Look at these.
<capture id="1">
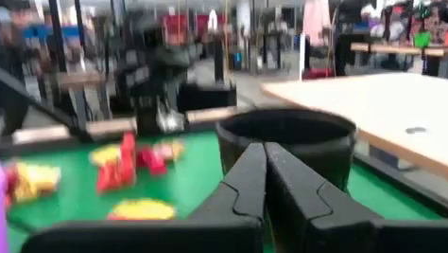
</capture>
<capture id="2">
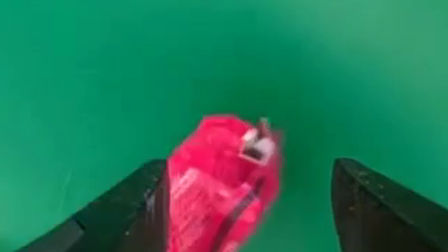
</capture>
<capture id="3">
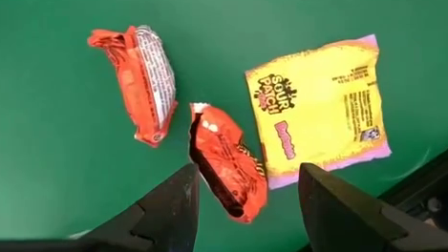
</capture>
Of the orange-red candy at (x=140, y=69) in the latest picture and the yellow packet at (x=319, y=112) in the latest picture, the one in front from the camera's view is the orange-red candy.
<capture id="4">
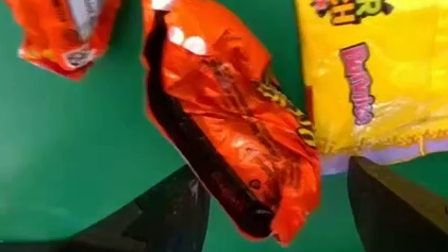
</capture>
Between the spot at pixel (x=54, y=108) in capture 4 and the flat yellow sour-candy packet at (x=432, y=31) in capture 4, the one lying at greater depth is the spot at pixel (x=54, y=108) in capture 4.
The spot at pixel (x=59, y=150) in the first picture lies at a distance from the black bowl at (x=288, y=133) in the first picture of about 52.7 cm.
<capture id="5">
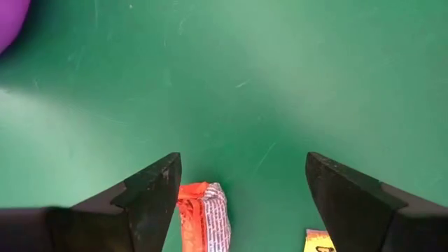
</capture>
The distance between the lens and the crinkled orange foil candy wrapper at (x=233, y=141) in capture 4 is 8.6 cm.
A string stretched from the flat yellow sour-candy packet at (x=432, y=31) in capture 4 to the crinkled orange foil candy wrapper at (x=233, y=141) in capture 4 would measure 6.1 cm.
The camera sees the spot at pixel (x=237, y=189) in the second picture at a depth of 12.8 cm.
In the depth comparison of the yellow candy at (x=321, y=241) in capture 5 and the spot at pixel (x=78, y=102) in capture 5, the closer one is the yellow candy at (x=321, y=241) in capture 5.
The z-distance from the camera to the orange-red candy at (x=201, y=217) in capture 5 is 12.8 cm.
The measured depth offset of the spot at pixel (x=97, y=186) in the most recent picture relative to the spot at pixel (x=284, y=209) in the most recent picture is 2.4 cm.
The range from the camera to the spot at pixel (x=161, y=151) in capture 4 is 11.3 cm.
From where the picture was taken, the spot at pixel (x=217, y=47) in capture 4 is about 7.8 cm away.
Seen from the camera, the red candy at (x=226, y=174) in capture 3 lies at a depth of 17.4 cm.
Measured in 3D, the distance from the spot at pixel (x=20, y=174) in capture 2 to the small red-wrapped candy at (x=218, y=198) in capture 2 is 6.5 cm.
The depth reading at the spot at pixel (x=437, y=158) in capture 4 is 11.0 cm.
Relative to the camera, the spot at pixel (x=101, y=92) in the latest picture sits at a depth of 16.4 cm.
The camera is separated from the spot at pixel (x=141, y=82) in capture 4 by 10.5 cm.
